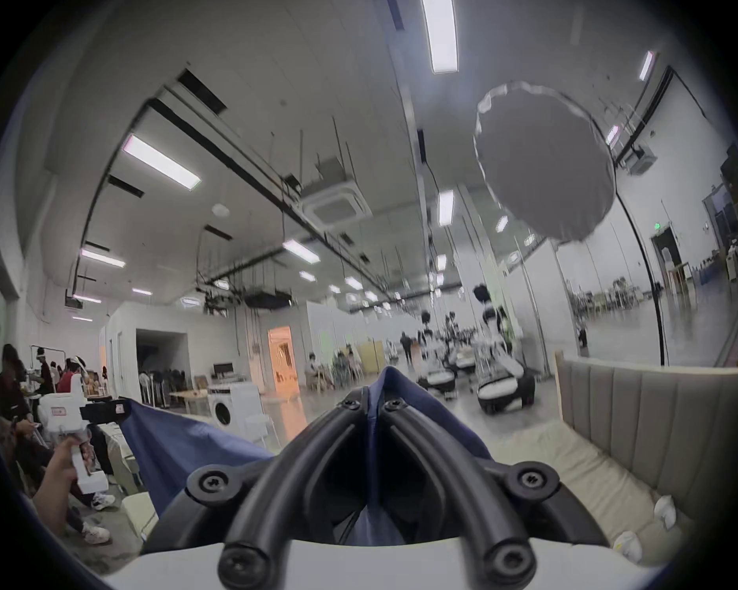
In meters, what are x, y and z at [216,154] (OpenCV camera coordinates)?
(-1.972, -1.812, 2.081)

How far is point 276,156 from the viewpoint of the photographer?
13.749 feet

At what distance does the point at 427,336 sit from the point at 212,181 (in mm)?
6018

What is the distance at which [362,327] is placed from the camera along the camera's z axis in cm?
878.5

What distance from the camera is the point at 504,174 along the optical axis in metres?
0.983

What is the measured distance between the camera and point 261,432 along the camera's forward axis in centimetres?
249.8

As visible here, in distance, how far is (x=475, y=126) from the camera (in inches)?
158.03

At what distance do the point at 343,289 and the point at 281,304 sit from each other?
260.0 cm

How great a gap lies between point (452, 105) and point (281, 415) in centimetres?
770.0

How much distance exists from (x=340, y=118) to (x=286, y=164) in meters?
1.710

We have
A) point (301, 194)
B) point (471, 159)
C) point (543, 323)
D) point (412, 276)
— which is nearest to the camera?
point (543, 323)

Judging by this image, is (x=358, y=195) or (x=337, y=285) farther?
(x=337, y=285)

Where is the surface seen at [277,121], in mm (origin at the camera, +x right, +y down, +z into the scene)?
(-1805, -3401, 3314)

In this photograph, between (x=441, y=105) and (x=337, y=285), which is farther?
(x=337, y=285)

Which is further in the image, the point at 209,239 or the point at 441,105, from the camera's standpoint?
the point at 209,239

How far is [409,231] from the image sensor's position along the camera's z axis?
829.3cm

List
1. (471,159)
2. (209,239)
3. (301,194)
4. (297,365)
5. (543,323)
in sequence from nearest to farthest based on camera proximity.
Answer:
(543,323)
(301,194)
(471,159)
(209,239)
(297,365)

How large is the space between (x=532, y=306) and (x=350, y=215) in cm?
337.2

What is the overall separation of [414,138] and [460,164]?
9.807 ft

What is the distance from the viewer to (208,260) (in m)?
7.250

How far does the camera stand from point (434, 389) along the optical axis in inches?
147.59

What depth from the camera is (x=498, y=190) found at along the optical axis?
1109 mm

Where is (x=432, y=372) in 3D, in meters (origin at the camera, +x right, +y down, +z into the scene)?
(1.247, 1.521, 4.117)
